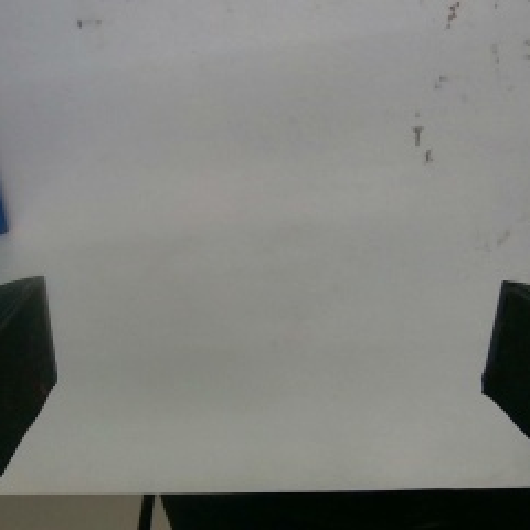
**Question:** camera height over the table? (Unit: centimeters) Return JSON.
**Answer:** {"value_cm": 20.5}

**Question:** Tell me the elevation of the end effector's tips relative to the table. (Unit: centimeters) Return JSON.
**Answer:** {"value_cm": 9.6}

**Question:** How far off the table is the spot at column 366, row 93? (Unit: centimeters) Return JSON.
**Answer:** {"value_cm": 0.0}

